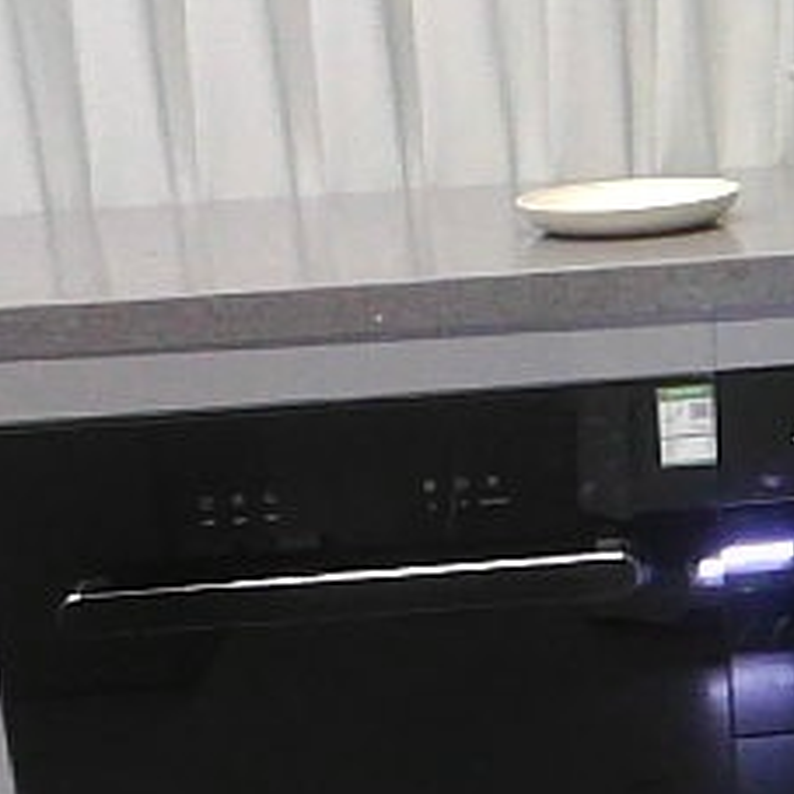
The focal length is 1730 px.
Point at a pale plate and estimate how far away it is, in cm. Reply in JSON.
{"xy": [617, 208], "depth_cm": 141.8}
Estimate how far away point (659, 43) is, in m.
1.878
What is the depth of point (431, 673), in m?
1.402
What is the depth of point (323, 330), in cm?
131.8
